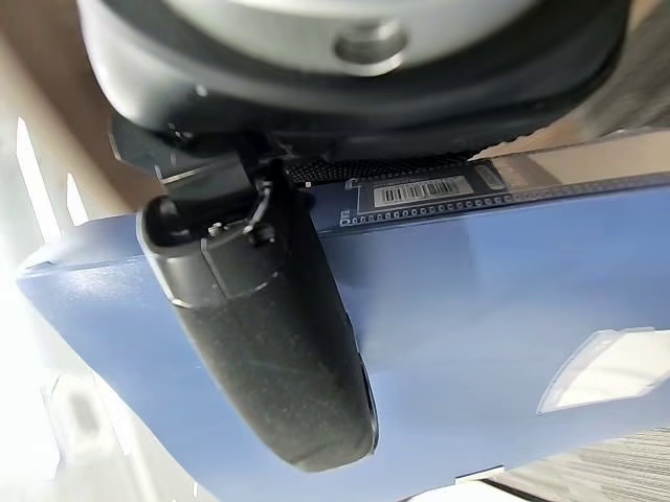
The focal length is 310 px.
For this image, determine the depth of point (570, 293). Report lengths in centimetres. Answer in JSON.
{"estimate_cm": 10.1}
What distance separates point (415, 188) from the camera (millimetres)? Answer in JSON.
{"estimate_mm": 97}
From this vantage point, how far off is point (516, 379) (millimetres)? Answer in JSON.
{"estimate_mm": 124}
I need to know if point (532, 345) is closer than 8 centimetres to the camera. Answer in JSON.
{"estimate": false}
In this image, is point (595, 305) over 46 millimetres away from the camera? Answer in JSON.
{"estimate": true}
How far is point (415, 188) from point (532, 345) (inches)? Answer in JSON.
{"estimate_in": 2.9}
